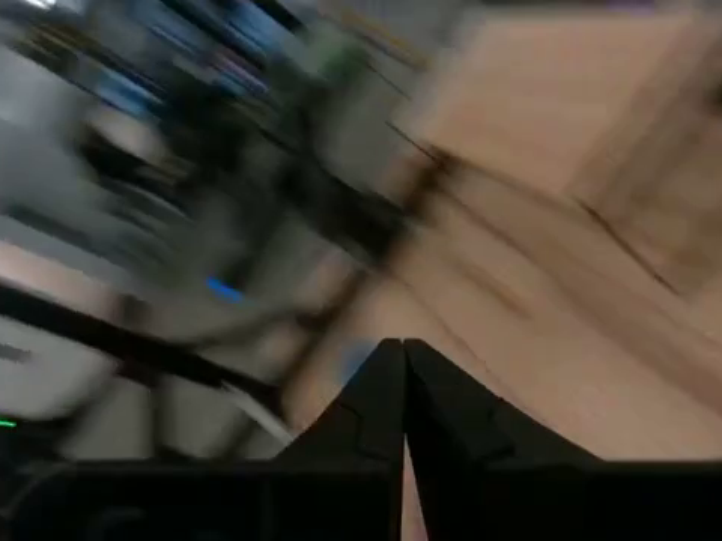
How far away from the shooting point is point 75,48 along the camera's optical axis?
3283mm

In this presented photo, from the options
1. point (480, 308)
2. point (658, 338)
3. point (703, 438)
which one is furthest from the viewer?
point (480, 308)

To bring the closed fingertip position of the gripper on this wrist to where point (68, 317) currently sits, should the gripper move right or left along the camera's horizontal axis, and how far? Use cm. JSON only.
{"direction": "left", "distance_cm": 45.8}

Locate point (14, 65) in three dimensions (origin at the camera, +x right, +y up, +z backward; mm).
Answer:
(-2433, 1441, -3405)

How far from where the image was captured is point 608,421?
456 mm

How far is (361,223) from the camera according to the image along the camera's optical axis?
843 mm

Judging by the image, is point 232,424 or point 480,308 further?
point 232,424

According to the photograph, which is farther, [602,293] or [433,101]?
[433,101]

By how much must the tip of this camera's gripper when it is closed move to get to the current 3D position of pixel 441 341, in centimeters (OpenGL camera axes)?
(9.7, -7.7, -54.3)

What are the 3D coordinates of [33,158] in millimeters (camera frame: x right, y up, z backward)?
(-2382, 816, -3532)

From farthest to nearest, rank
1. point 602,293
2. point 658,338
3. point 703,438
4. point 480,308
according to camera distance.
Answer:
point 480,308 > point 602,293 > point 658,338 > point 703,438

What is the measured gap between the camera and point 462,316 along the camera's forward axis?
645 millimetres

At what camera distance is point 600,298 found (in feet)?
1.678

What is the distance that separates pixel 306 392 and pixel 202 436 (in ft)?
0.972

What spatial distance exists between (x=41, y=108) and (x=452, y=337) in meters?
3.815

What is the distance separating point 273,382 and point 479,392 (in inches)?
33.43

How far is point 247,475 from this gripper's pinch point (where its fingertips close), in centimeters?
7.7

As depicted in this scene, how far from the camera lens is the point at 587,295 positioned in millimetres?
525

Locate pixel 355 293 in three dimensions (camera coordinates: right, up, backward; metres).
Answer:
(-0.009, -0.040, -0.841)

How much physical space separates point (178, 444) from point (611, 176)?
0.890 m

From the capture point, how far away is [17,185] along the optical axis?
3.572 metres

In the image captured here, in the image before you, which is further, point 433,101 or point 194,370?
point 194,370

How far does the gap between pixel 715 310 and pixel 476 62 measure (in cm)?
37.8

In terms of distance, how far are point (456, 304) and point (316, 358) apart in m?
0.300

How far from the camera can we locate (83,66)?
333.2 centimetres

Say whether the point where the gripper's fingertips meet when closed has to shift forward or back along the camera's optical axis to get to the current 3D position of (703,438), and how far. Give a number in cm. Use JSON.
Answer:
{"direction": "forward", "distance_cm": 28.7}

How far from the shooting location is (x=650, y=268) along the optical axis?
487mm
